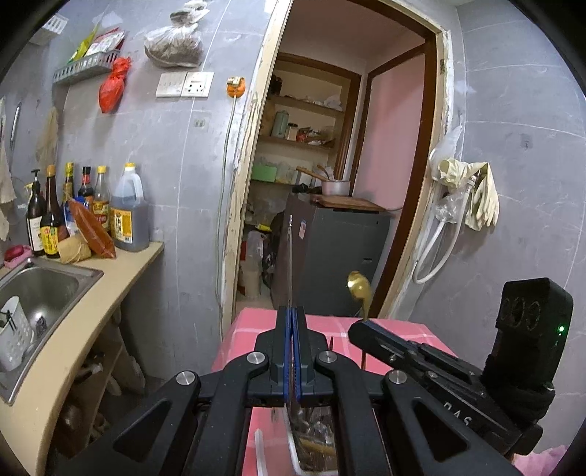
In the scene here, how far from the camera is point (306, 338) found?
9.6cm

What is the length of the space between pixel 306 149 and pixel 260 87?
144.3 centimetres

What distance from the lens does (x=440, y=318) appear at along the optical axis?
771mm

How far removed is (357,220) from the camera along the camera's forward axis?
3.796ft

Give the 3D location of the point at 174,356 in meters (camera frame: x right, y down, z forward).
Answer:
(-0.511, 0.452, 0.841)

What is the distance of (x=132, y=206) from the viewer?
0.498 m

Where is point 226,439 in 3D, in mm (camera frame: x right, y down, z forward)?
(-17, 49, 43)

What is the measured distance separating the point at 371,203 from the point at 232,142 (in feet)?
3.522

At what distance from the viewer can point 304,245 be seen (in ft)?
3.889

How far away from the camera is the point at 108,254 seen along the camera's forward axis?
46.7cm

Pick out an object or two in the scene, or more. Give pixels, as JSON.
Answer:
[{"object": "silver utensil", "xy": [290, 256]}, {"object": "white holder", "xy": [14, 329]}, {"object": "sink", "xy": [48, 289]}]

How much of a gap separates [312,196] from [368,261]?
1.680 ft

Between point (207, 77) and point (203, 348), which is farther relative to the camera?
point (203, 348)

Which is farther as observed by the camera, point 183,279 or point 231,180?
point 183,279

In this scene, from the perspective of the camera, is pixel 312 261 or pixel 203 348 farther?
pixel 312 261

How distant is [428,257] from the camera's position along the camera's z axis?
82.7 centimetres

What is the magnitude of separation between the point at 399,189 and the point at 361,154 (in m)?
0.662

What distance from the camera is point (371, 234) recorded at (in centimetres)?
121.0
